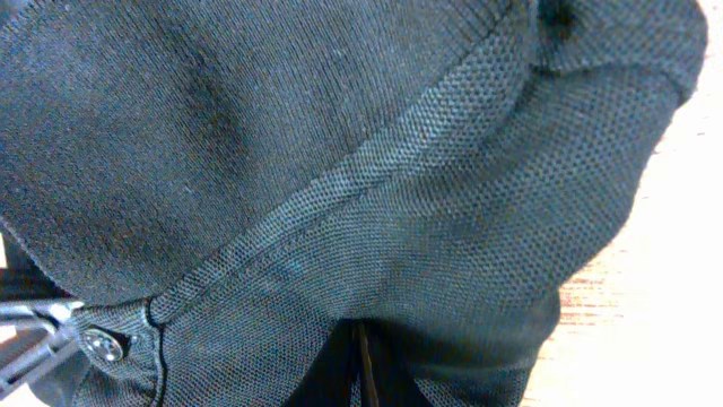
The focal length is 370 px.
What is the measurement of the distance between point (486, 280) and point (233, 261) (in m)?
0.057

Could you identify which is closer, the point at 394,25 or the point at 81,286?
the point at 394,25

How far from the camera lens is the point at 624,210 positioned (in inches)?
2.66

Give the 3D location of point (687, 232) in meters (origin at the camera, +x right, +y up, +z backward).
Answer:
(0.065, -0.006, -0.072)

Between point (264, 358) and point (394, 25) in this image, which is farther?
point (264, 358)

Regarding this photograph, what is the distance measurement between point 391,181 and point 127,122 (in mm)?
62

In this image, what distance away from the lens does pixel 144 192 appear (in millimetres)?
87

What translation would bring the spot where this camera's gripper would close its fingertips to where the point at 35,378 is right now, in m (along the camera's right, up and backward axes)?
(-0.110, -0.025, -0.029)

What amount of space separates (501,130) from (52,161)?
0.102m

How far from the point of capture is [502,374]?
0.087 meters

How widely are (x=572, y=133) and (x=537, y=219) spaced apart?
16 mm

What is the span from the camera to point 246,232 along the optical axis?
85 millimetres

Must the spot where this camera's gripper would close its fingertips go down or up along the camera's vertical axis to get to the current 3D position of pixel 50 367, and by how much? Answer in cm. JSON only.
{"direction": "down", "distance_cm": 2.2}

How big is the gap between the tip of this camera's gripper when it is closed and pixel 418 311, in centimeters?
2.0

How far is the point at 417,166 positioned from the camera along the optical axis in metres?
0.072

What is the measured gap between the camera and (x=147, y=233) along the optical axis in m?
0.088

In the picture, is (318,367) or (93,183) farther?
(93,183)

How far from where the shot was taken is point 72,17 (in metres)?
0.078

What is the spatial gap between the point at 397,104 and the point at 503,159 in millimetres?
23

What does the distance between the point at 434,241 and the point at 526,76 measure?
0.117ft

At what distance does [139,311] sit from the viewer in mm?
89

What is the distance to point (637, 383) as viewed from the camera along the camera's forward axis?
0.273 ft

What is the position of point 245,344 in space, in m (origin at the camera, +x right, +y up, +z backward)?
(-0.029, -0.036, -0.093)

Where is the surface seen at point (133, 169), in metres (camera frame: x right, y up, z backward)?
(-0.053, 0.008, -0.086)

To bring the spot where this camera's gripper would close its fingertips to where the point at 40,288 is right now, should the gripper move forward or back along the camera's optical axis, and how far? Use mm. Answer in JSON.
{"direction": "forward", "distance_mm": 29}
